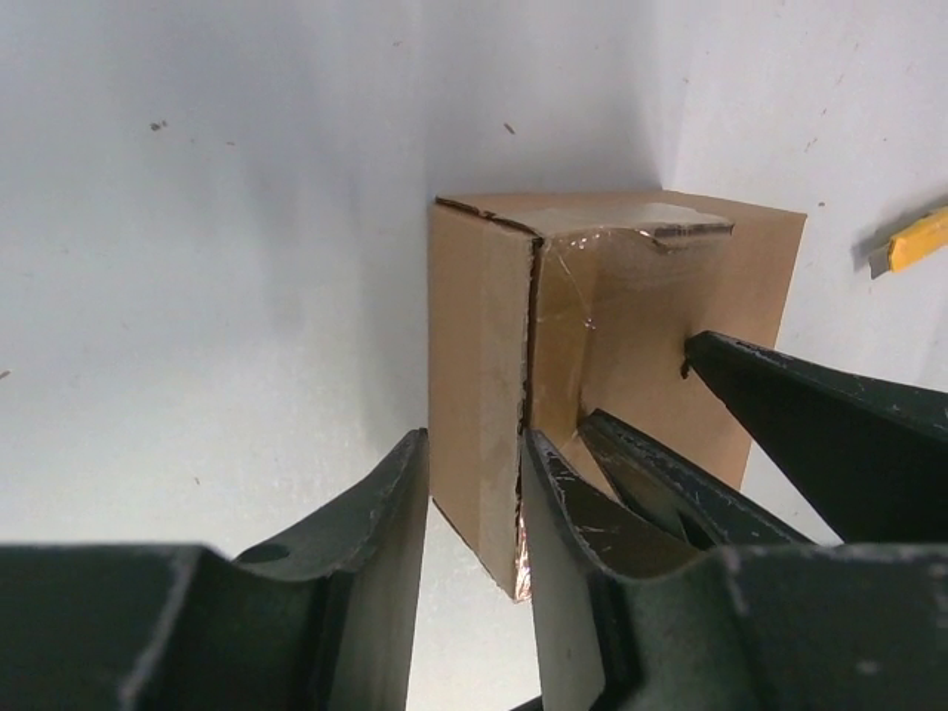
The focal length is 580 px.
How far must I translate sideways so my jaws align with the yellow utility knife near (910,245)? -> That's 238 millimetres right.
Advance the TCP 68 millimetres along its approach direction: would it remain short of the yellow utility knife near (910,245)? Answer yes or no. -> yes
